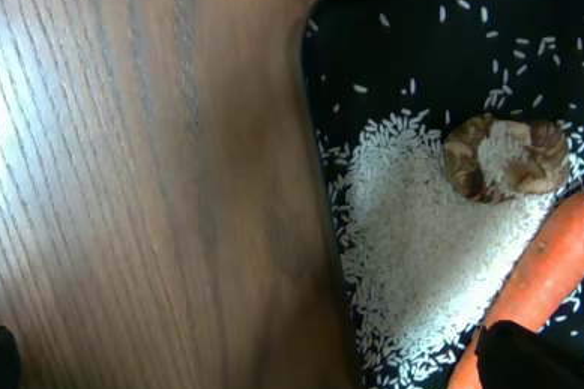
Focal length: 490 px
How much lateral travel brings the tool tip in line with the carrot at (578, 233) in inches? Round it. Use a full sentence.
Relative to the jaws, the side-to-side position of the carrot at (578, 233) is 6 in right.
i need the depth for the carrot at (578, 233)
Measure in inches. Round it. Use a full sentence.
The distance between the camera and the carrot at (578, 233) comes out to 9 in.
